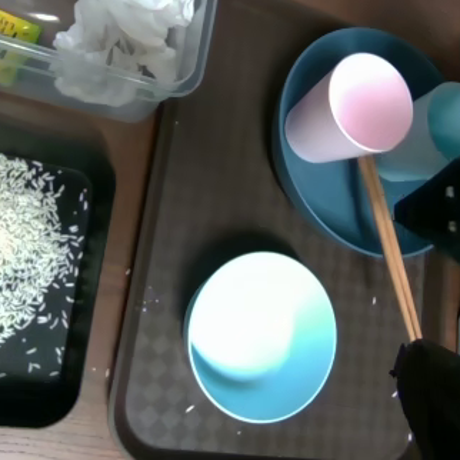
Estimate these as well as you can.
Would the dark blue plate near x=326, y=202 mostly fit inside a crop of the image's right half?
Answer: yes
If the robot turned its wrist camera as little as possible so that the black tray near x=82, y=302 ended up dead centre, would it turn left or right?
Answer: left
